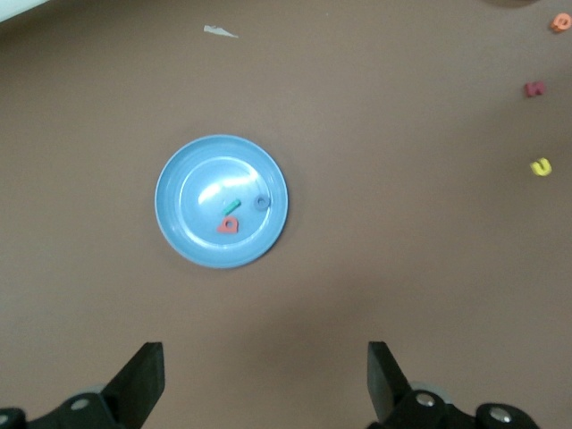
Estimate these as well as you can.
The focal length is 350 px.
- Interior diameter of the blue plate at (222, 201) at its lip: 18.8 cm
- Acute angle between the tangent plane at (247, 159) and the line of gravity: 66°
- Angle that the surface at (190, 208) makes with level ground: 2°
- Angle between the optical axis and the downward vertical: 1°
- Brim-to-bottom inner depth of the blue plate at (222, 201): 1.7 cm
